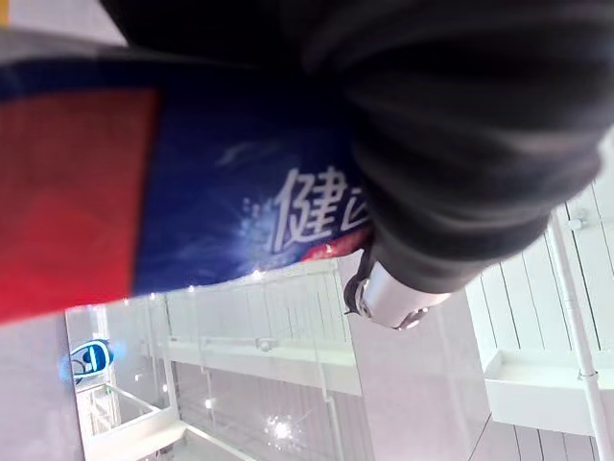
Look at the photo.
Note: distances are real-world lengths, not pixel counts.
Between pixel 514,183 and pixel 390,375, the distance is 88.5 cm.
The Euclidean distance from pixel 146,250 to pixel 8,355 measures 40.3 cm.
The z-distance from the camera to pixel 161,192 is 6.0 cm.
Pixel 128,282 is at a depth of 7.3 cm.
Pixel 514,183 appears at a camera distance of 6.1 cm.
